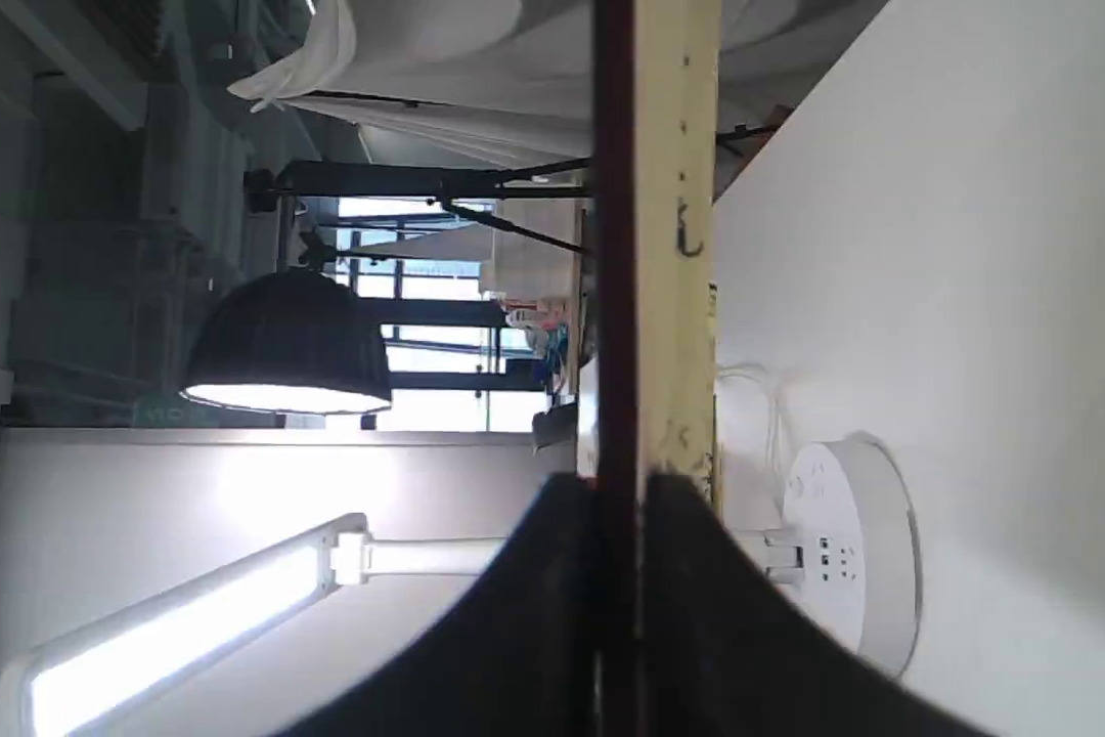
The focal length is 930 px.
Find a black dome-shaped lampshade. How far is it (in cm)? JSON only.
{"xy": [285, 356], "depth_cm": 340.3}
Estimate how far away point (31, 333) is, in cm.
401.6
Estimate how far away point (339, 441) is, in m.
3.860
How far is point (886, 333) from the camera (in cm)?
56.3
